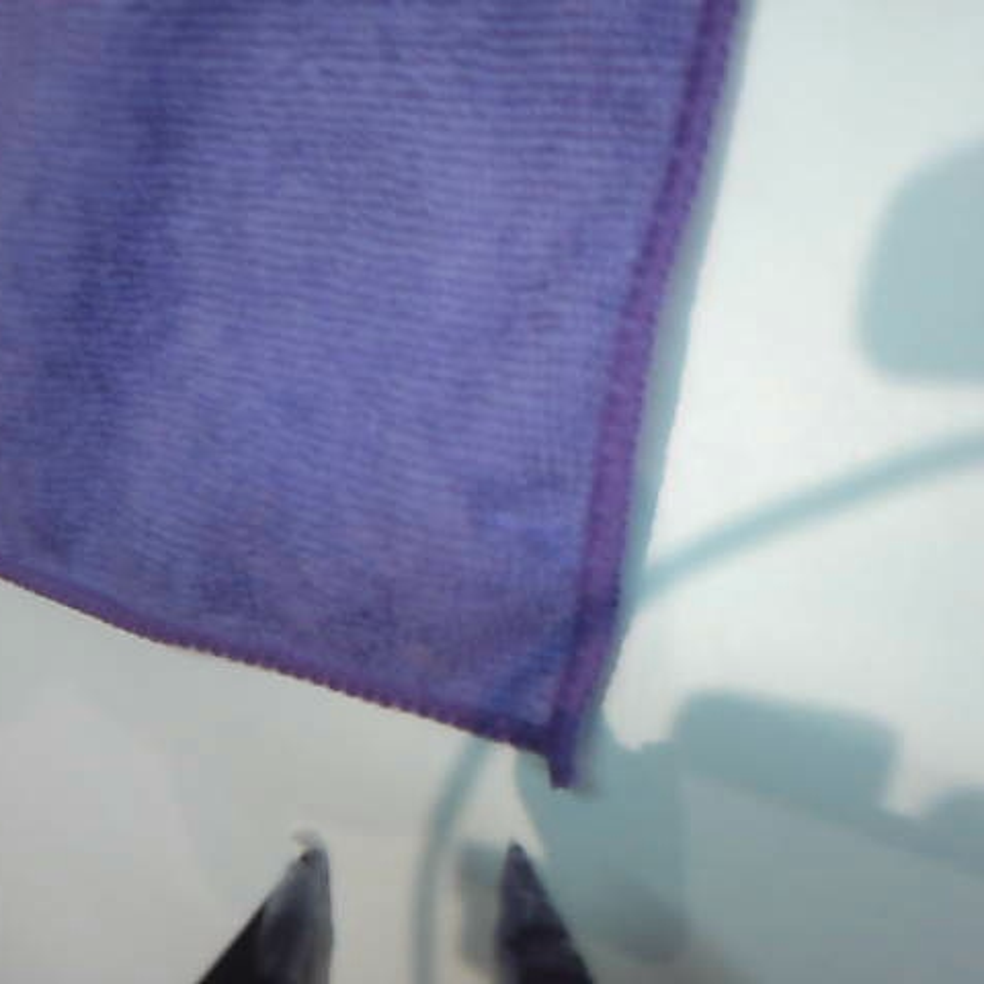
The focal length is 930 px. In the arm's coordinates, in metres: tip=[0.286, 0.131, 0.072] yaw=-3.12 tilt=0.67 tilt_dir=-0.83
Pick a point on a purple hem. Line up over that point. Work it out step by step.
Purple hem: at (624, 404)
Going straight down, the gripper lands at: (573, 744)
Offset right in the image ≈ 0.007 m
Offset up in the image ≈ 0.047 m
Image right, in the arm's axes = (cos(yaw), sin(yaw)) = (cos(-3.12), sin(-3.12)) = (-1.000, -0.022)
Image up, in the arm's axes = (-sin(yaw), cos(yaw)) = (0.022, -1.000)
Move = offset right × image right + offset up × image up = 0.007 × (-1.000, -0.022) + 0.047 × (0.022, -1.000) = (-0.006, -0.047) m
Goal = tip + move = (0.286, 0.131) + (-0.006, -0.047) = (0.280, 0.084) m
Distance to move = √((-0.006)² + (-0.047)²) = 0.047 m
Lined up to begin with (within 0.02 m)? 0.047 ≥ 0.02, so no
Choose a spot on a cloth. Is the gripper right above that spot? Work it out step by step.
Cloth: at (251, 306)
Going straight down, the gripper lands at: (573, 744)
Offset right in the image ≈ -0.059 m
Offset up in the image ≈ 0.063 m
Image right, in the arm's axes = (cos(yaw), sin(yaw)) = (cos(-3.12), sin(-3.12)) = (-1.000, -0.022)
Image up, in the arm's axes = (-sin(yaw), cos(yaw)) = (0.022, -1.000)
Move = offset right × image right + offset up × image up = -0.059 × (-1.000, -0.022) + 0.063 × (0.022, -1.000) = (0.060, -0.062) m
Goal = tip + move = (0.286, 0.131) + (0.060, -0.062) = (0.346, 0.069) m
Distance to move = √(0.060² + (-0.062)²) = 0.086 m
Lined up (within 0.02 m)? 0.086 ≥ 0.02, so no
